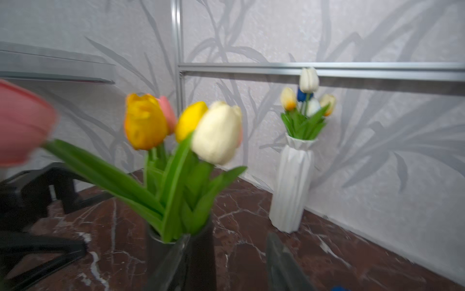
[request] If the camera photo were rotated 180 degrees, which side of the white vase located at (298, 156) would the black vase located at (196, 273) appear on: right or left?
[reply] Right.
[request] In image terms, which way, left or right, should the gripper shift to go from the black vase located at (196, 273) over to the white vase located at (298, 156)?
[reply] Right.
